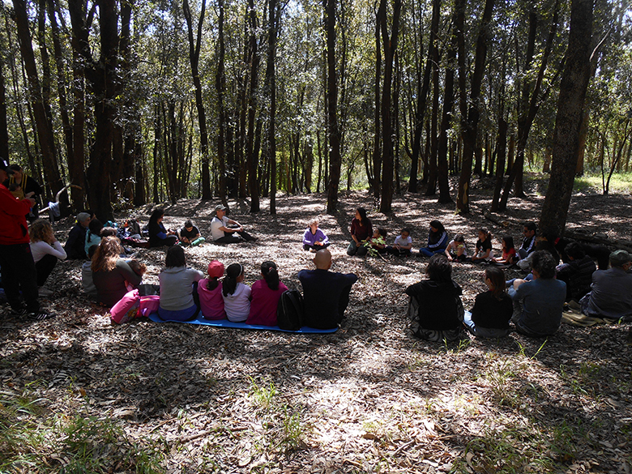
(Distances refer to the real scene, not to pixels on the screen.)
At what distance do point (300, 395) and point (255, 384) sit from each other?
491mm

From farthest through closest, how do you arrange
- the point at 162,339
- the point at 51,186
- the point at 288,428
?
the point at 51,186, the point at 162,339, the point at 288,428

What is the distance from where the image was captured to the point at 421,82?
24.2 metres

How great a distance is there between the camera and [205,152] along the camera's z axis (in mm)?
19673

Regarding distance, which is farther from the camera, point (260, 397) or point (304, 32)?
point (304, 32)

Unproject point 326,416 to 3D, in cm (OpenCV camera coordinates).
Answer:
(10, 171, 366)

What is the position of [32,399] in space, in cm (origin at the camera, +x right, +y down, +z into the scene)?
(-268, 154, 365)

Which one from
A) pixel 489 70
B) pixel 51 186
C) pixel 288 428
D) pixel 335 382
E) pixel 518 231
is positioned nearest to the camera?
pixel 288 428

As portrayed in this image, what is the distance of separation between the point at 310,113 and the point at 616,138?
57.9 ft

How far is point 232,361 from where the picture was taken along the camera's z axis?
4645 millimetres

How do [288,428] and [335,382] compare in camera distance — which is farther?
[335,382]

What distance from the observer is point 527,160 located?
31677 millimetres

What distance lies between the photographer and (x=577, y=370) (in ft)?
14.7

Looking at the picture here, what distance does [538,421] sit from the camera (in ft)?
11.7

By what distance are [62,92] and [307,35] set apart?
17.1 metres

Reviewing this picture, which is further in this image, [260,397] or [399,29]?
[399,29]

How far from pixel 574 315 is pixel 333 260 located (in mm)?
5265

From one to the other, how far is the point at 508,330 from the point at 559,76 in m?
12.6

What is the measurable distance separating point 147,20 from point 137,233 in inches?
437

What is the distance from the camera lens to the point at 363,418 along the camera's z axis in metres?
3.65

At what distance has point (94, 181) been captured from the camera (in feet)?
32.6

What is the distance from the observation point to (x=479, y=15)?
15.4 meters

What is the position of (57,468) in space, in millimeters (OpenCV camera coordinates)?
(-1938, 1734, 2892)
